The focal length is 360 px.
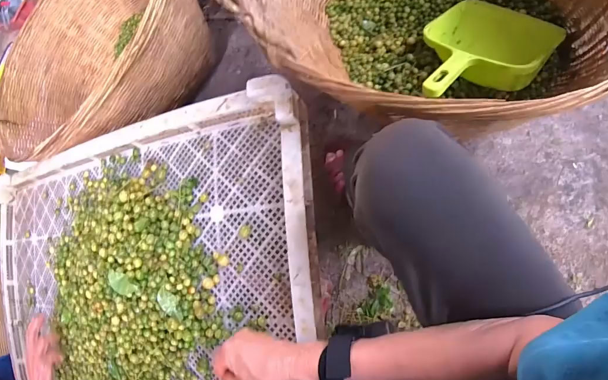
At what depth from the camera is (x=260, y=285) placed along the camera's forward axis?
460mm

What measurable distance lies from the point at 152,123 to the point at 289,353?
1.283 ft

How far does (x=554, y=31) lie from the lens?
0.527 metres

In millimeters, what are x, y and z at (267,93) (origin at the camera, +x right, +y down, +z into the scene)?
(-47, -117, 429)

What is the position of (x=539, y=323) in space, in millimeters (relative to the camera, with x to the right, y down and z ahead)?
(184, 106, 228)

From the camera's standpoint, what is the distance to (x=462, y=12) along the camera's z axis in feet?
2.059

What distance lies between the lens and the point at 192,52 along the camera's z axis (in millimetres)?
739

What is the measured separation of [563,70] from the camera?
515 millimetres

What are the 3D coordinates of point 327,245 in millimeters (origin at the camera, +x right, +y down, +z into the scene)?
(49, 117, 764)

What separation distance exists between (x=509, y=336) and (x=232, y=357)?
26.1 centimetres

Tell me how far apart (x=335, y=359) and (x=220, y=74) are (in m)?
0.819

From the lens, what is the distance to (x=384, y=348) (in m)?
0.286

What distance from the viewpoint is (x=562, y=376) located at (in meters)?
0.133

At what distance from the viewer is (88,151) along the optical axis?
572 millimetres

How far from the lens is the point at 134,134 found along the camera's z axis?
53.3 centimetres

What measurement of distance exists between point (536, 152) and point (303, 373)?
0.632 m
